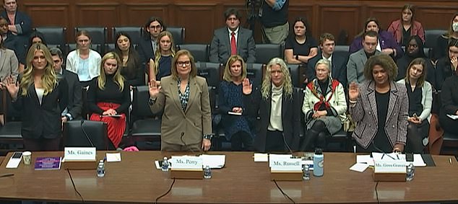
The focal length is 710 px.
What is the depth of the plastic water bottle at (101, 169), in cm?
486.7
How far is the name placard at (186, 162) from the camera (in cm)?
479.7
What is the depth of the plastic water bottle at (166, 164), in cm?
499.2
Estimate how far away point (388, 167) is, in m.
4.766
